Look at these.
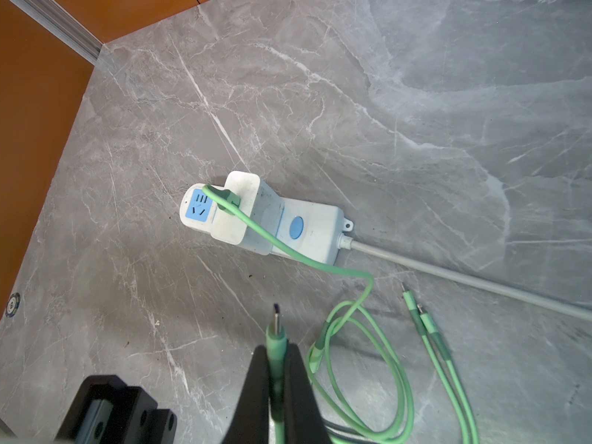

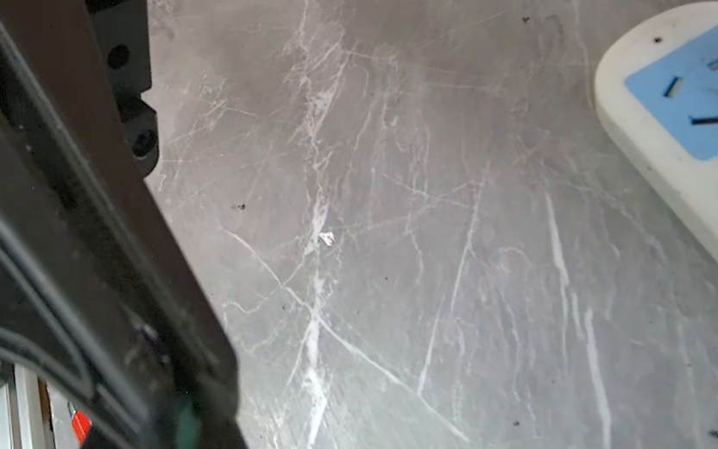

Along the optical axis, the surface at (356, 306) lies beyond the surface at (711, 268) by 3.9 centimetres.
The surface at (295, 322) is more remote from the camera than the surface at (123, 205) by 20.7 centimetres.
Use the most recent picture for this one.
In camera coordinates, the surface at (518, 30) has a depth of 28.3 centimetres.
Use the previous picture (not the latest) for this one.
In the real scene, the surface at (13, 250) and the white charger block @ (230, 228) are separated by 59.7 centimetres, point to point.
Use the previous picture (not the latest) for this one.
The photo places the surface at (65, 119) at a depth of 53.7 centimetres.
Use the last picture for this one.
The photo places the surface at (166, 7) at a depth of 39.4 centimetres.
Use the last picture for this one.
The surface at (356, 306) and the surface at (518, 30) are 13.3 centimetres apart.
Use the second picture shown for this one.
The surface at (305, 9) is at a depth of 33.6 centimetres.
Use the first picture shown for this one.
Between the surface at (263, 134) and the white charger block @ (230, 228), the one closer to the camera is the white charger block @ (230, 228).
